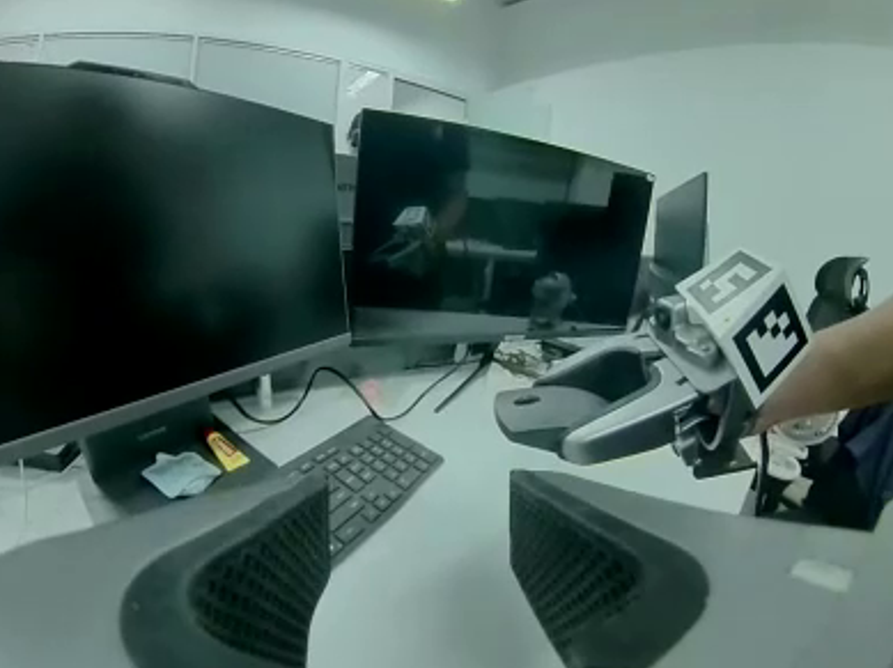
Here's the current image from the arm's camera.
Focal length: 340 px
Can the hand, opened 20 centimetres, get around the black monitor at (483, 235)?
no

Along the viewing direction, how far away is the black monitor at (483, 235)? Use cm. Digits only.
56.8

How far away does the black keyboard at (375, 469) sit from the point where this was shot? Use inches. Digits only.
15.6

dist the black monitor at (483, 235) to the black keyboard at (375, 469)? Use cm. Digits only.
39.4

